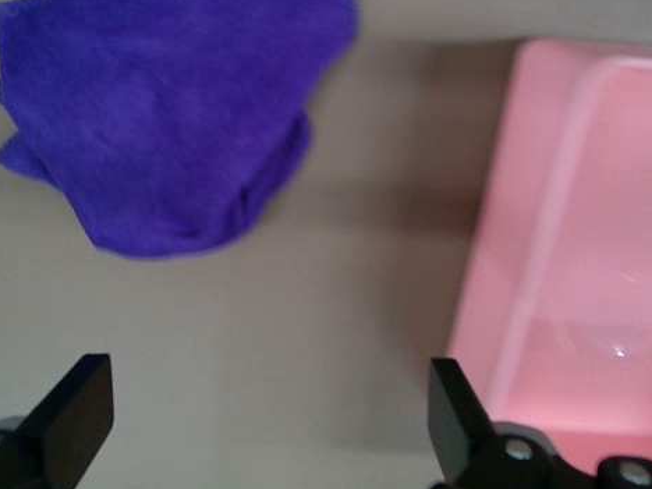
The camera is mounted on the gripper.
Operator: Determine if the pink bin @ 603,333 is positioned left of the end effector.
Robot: No.
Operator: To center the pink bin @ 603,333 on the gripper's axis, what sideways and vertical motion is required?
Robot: 22.6 centimeters right / 8.4 centimeters down.
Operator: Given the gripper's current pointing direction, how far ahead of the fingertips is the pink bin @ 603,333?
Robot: 21.6 centimeters.
